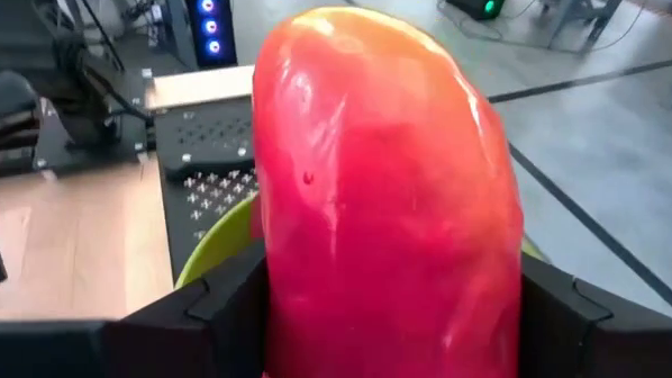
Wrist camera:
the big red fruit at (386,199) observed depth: 6.6 cm
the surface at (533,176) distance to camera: 177.5 cm
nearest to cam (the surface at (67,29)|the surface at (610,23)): the surface at (67,29)
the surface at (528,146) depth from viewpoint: 193.2 cm
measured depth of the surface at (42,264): 38.0 cm
